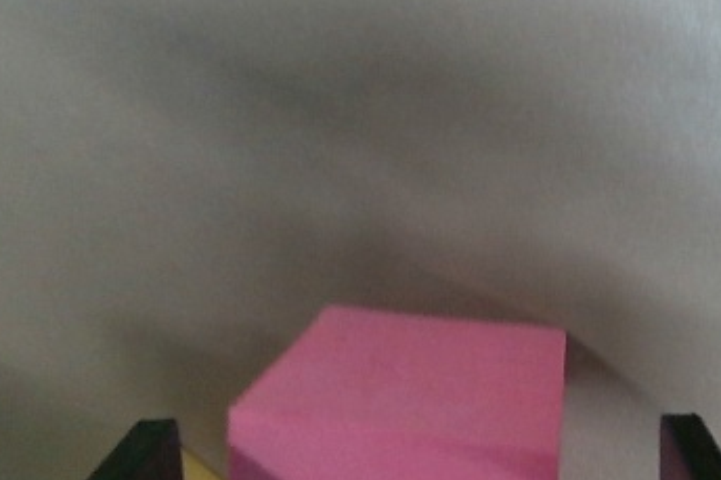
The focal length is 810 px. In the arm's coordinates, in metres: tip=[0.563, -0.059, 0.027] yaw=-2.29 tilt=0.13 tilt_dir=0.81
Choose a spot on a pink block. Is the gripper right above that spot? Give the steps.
Pink block: at (395, 451)
Spot straight below the gripper: (423, 426)
Gap right in the image: about 0.001 m
Gap up in the image: about 0.011 m (measured in the arm's xy plane; from this camera angle, the point appears below the landing spot)
Image right, in the arm's axes = (cos(yaw), sin(yaw)) = (cos(-2.29), sin(-2.29)) = (-0.659, -0.752)
Image up, in the arm's axes = (-sin(yaw), cos(yaw)) = (0.752, -0.659)
Move = gap right * image right + gap up * image up = 0.001 * (-0.659, -0.752) + 0.011 * (0.752, -0.659) = (0.008, -0.008) m
Target = tip + move = (0.563, -0.059) + (0.008, -0.008) = (0.571, -0.067) m
Distance to move = sqrt(0.008^2 + (-0.008)^2) = 0.011 m
Lined up (within 0.02 m)? 0.011 < 0.02, so yes
